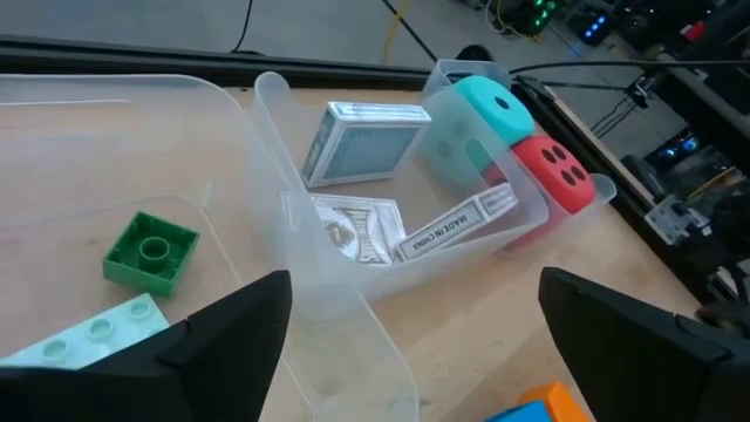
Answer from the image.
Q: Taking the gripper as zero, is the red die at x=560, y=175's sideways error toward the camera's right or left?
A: Right
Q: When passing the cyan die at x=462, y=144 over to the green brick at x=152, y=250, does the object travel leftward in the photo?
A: Yes
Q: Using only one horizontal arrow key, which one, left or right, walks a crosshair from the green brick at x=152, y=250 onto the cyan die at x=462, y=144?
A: Right
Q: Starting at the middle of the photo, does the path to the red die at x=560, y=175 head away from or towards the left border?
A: Away from
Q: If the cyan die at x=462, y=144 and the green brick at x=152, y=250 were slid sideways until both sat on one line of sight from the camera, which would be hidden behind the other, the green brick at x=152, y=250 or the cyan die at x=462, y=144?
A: The cyan die
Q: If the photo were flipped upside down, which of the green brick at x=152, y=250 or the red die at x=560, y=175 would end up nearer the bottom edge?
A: The red die
